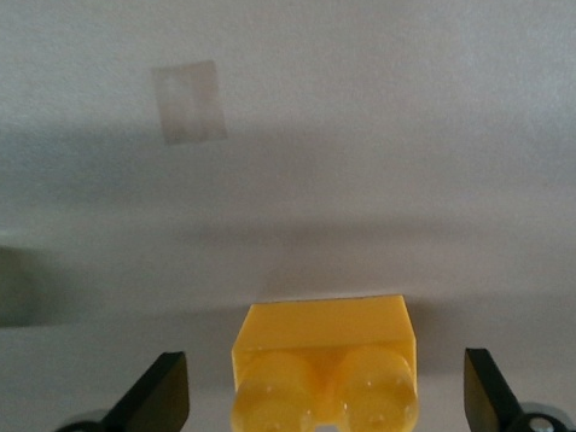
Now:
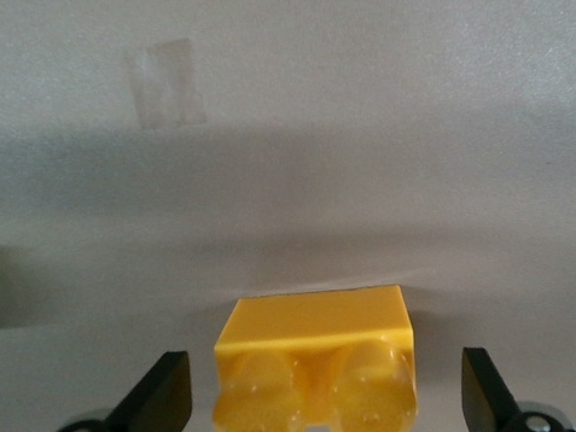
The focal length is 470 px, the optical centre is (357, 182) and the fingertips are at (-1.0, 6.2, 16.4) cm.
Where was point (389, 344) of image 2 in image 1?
[393, 351]
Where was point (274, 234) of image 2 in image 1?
[286, 243]
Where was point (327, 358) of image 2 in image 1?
[335, 361]
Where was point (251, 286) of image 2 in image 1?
[264, 292]
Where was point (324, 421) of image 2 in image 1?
[332, 421]
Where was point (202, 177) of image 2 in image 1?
[221, 189]
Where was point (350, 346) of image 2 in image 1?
[357, 352]
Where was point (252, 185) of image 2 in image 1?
[268, 196]
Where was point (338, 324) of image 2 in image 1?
[346, 330]
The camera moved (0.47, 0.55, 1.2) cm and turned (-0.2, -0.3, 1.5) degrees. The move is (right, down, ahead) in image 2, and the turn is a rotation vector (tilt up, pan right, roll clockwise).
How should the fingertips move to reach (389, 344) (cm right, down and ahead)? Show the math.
Same point in image 1: (393, 351)
Lens distortion: small
Without the rotation = (393, 351) rotated by (0.2, 0.3, -1.5) degrees = (400, 348)
Parallax in x = 400 − 389 = 11 px
Pixels from centre = 400 − 357 = 43 px
Depth = (focal length × move right − pixels from centre × move ahead) / parallax = (470 × 0.47 − 43 × 1.2) / 11 = (220.9 − 51.6) / 11 = 169.3 / 11 = 15.4 cm
Right of the camera = (x − centre x) × depth / focal length = (389 − 357) × 15.4 / 470 = 1.0 cm
Down from the camera = (y − centre y) × depth / focal length = (344 − 182) × 15.4 / 470 = 5.3 cm
Offset = (right, down, depth) − fingertips = (1.0, 5.3, 15.4) − (-1.0, 6.2, 16.4) = (2.0, -0.9, -1.0) cm
Would closing now pinch that exact spot? maybe
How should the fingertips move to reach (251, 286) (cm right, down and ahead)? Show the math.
Same point in image 1: (264, 292)
Lens distortion: small
Without the rotation = (264, 292) rotated by (0.2, 0.3, -1.5) degrees = (270, 293)
Parallax in x = 270 − 251 = 19 px
Pixels from centre = 270 − 357 = -87 px
Depth = (focal length × move right − pixels from centre × move ahead) / parallax = (470 × 0.47 − (-87) × 1.2) / 19 = (220.9 − (-104.4)) / 19 = 325.3 / 19 = 17.1 cm
Right of the camera = (x − centre x) × depth / focal length = (251 − 357) × 17.1 / 470 = -3.9 cm
Down from the camera = (y − centre y) × depth / focal length = (286 − 182) × 17.1 / 470 = 3.8 cm
Offset = (right, down, depth) − fingertips = (-3.9, 3.8, 17.1) − (-1.0, 6.2, 16.4) = (-2.9, -2.4, 0.7) cm
Would closing now pinch that exact spot? no
